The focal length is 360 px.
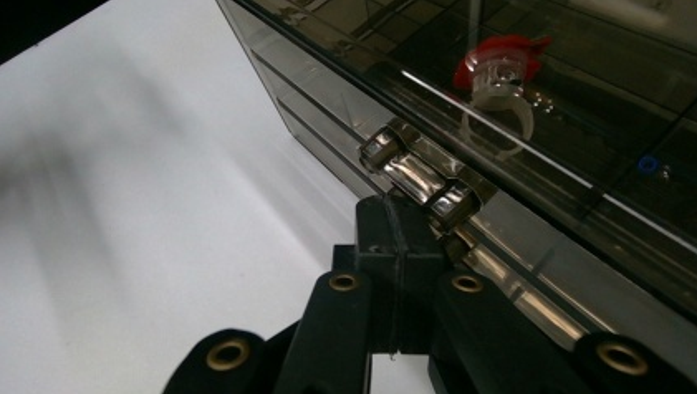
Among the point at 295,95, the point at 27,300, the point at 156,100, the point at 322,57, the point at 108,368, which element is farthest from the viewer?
the point at 156,100

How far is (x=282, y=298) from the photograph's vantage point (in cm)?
17.9

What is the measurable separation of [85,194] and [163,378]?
147 mm

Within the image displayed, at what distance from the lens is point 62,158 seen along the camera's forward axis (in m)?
0.270

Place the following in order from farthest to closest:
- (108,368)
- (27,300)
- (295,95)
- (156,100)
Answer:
1. (156,100)
2. (27,300)
3. (108,368)
4. (295,95)

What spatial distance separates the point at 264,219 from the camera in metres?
0.203

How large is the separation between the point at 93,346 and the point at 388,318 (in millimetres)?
194

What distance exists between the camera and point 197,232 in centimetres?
20.9

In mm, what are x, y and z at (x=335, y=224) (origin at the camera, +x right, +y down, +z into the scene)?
(-7, 14, 191)

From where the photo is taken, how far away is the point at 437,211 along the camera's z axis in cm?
7.5

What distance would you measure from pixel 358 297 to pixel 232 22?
0.137 m

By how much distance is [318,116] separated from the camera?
0.499ft

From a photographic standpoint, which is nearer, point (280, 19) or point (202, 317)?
point (280, 19)

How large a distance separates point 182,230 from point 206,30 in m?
0.189

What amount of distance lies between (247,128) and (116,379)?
158mm

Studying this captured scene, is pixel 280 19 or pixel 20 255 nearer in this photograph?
pixel 280 19

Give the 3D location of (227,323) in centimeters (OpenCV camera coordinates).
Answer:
(-6.0, 6.3, 17.9)

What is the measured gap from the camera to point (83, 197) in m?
0.245

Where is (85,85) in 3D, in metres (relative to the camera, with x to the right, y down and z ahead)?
(-0.228, -0.097, 0.310)

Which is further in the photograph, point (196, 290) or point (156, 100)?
point (156, 100)

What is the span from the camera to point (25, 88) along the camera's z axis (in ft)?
1.077

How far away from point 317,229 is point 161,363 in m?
0.101

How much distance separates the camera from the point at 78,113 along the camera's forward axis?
292 mm
